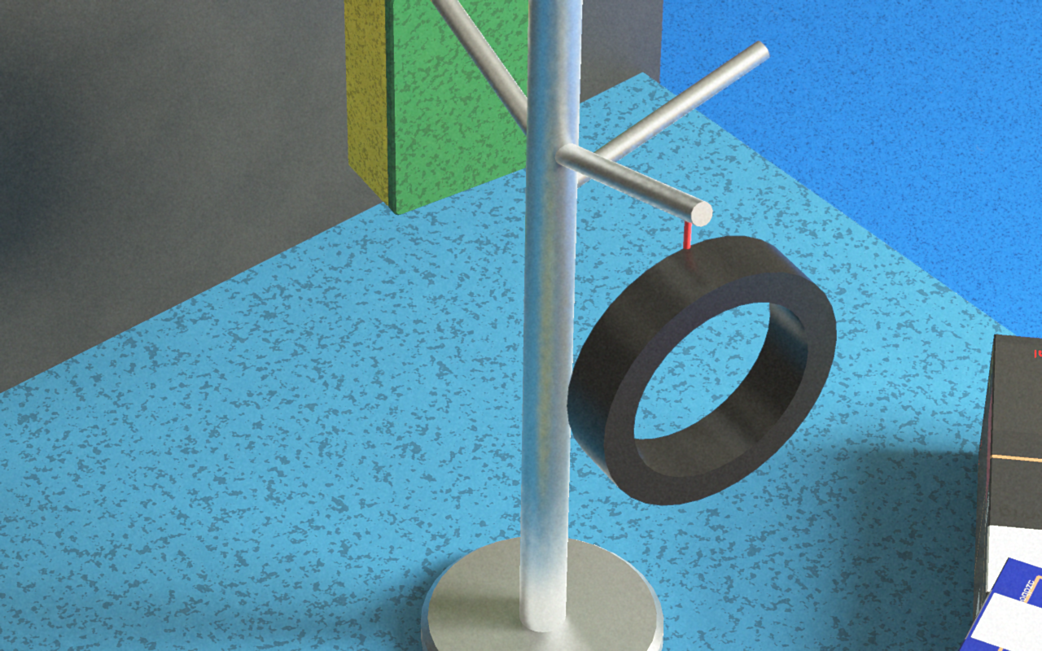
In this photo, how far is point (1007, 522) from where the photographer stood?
143.9 cm

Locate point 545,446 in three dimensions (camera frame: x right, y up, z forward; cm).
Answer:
(0.9, -4.8, 140.0)

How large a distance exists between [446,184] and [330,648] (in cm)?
20.0

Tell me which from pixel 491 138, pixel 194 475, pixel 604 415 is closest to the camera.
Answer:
pixel 604 415

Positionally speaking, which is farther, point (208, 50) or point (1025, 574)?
point (208, 50)

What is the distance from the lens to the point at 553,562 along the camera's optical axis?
144.3 cm

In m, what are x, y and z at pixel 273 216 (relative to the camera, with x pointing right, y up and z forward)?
(-0.116, 0.051, 1.658)

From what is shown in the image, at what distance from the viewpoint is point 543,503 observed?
1420 mm

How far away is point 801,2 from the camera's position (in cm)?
291.8

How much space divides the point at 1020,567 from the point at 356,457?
368mm

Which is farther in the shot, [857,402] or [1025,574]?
[857,402]

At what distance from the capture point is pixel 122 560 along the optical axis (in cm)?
151.8

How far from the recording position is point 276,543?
152.6cm

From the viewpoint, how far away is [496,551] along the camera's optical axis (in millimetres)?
1504

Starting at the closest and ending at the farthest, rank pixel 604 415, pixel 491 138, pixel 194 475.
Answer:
pixel 604 415 → pixel 491 138 → pixel 194 475

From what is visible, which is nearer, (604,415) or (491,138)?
(604,415)

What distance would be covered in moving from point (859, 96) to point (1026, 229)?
0.663ft

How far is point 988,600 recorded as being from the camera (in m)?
1.294

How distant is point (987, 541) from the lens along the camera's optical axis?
143.1 centimetres

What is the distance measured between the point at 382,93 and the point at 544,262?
0.125 m

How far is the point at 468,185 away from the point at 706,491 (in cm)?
22.4

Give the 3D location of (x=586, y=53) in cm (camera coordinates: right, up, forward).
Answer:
(3.2, 13.5, 174.9)

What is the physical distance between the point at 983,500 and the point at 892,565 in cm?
5.5
